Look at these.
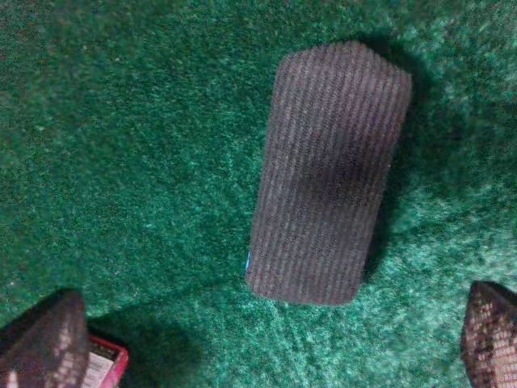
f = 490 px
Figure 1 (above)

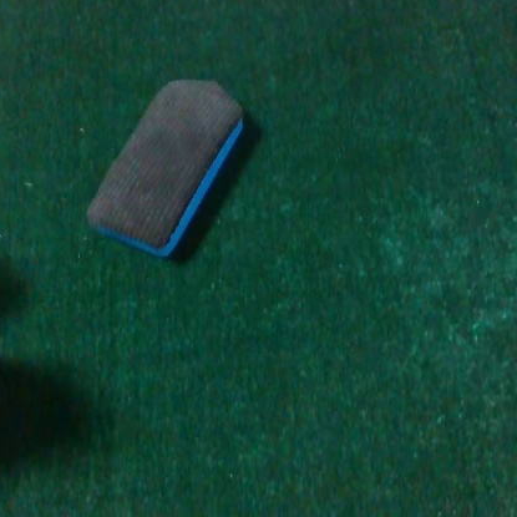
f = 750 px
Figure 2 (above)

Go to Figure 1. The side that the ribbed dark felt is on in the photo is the right.
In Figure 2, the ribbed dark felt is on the left.
